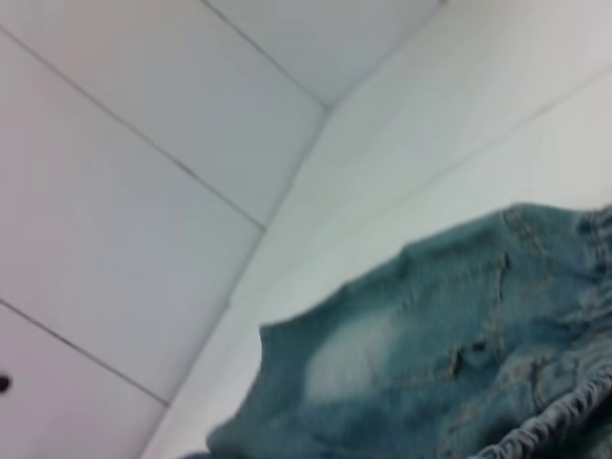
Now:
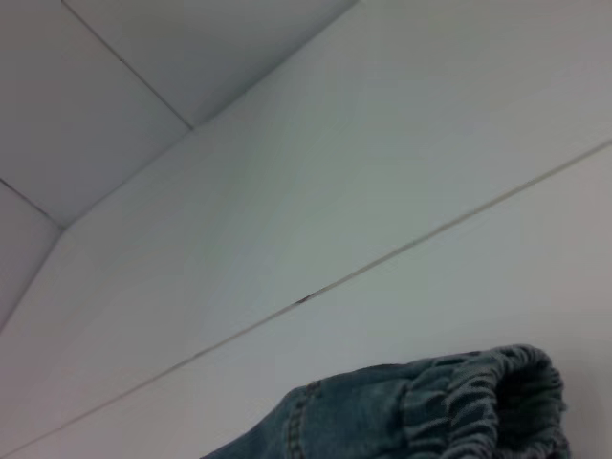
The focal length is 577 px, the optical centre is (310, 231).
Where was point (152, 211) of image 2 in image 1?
[403, 80]
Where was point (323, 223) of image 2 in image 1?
[558, 53]
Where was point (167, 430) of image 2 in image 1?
[426, 213]
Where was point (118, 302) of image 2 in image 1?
[380, 149]
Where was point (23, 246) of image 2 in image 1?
[300, 122]
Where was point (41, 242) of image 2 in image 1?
[312, 119]
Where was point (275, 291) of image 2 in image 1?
[512, 111]
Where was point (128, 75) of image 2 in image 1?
out of view
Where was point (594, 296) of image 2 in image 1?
out of view
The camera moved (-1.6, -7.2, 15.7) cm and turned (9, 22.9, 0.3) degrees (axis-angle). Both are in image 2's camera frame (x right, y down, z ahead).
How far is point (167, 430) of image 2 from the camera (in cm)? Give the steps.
In image 1: (426, 213)
Lens distortion: small
With the camera's turn undone = (426, 213) rotated by (-9, -22.9, -0.3) degrees = (192, 305)
Parallax in y = 305 − 430 = -125 px
Pixels from centre = 305 − 231 = 74 px
Depth = (focal length × move down − pixels from centre × move ahead) / parallax = (577 × (-7.2) − 74 × 15.7) / (-125) = (-4154.4 − 1161.8) / (-125) = -5316.2 / (-125) = 42.5 cm
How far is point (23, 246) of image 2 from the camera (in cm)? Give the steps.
In image 1: (300, 122)
Lens distortion: small
With the camera's turn undone = (300, 122) rotated by (-9, -22.9, -0.3) degrees = (56, 210)
Parallax in y = 210 − 246 = -36 px
Pixels from centre = 210 − 231 = -21 px
Depth = (focal length × move down − pixels from centre × move ahead) / parallax = (577 × (-7.2) − (-21) × 15.7) / (-36) = (-4154.4 − (-329.7)) / (-36) = -3824.7 / (-36) = 106.2 cm
